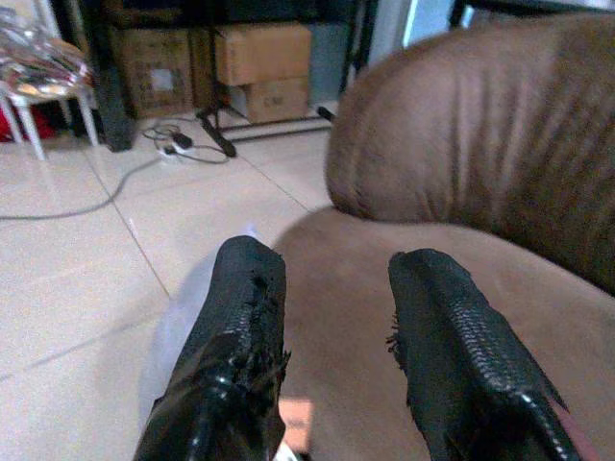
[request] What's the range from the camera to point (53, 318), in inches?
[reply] Looks like 36.5 in.
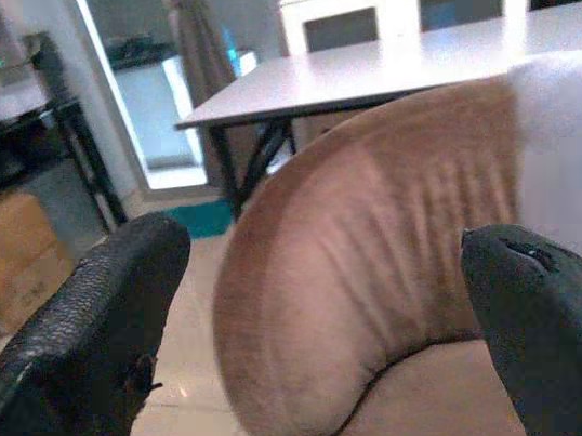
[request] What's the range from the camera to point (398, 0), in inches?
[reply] Looks like 50.0 in.
